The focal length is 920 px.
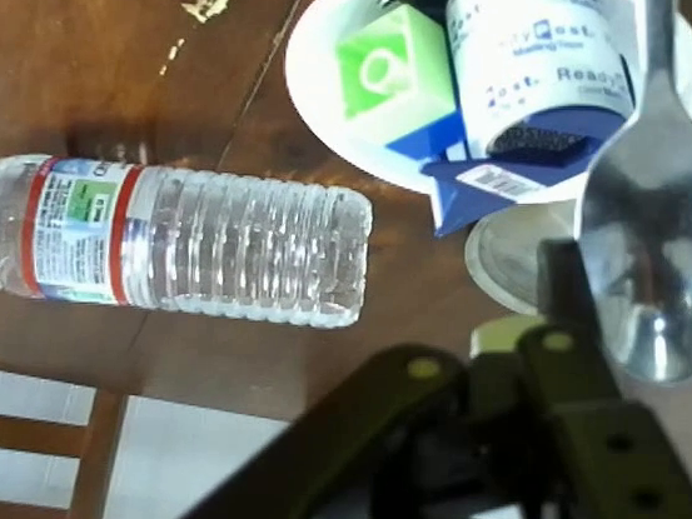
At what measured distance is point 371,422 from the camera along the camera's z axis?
10.9 cm

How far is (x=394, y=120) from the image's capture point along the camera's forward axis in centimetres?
28.9

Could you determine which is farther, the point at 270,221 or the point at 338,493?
the point at 270,221

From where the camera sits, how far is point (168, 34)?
0.349 metres

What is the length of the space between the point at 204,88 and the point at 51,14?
61mm

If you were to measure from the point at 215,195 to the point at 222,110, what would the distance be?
37 millimetres

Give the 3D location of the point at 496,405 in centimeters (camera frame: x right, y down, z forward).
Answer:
(2.0, 1.9, 11.9)

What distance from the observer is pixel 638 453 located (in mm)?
92

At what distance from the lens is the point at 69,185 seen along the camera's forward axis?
401 millimetres

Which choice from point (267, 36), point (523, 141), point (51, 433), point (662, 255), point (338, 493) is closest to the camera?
point (338, 493)

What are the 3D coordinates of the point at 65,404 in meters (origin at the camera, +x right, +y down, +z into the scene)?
(-0.314, 0.164, 1.135)

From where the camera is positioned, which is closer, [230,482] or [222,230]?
[230,482]

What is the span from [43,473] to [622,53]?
1003 mm

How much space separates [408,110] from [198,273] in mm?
150

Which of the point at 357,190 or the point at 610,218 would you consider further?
the point at 357,190

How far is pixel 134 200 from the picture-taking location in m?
0.396

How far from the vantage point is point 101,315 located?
621 millimetres

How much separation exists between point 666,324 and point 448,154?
0.540 ft

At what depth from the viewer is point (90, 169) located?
40.7 cm

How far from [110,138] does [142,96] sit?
4.0cm

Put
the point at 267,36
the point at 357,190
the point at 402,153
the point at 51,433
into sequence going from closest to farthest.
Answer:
1. the point at 402,153
2. the point at 267,36
3. the point at 357,190
4. the point at 51,433

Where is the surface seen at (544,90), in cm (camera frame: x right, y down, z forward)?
(5.5, -4.7, 24.8)

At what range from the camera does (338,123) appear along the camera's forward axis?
0.322m
